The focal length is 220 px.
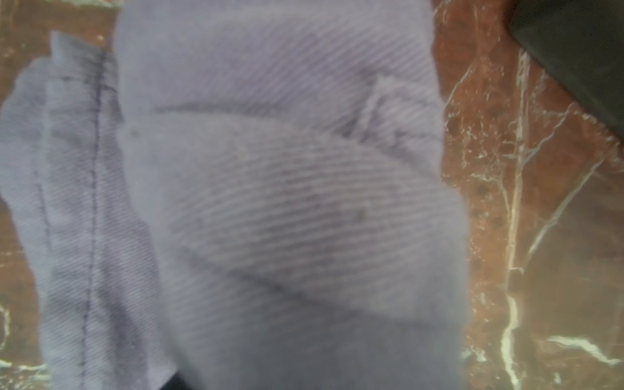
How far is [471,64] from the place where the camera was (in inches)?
6.09

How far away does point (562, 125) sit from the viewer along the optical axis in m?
0.18

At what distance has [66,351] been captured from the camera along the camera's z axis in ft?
0.29

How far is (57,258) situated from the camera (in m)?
0.09

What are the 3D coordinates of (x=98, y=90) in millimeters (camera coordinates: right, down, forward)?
(-84, -39, 88)

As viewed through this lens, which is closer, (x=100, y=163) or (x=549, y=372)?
(x=100, y=163)

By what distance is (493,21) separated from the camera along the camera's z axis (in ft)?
0.52

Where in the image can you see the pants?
(270,169)

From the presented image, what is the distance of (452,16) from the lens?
148mm

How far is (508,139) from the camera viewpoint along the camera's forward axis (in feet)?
0.55

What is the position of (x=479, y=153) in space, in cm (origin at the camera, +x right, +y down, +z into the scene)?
(12.8, -2.8, 16.3)

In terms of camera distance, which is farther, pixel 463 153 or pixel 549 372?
pixel 549 372

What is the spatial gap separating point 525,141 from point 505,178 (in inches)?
1.33

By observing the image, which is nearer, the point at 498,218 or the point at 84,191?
the point at 84,191

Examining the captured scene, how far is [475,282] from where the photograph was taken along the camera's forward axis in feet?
0.56

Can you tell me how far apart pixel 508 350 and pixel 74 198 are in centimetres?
30.7

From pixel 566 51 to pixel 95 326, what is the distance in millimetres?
309

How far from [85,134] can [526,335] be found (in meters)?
0.33
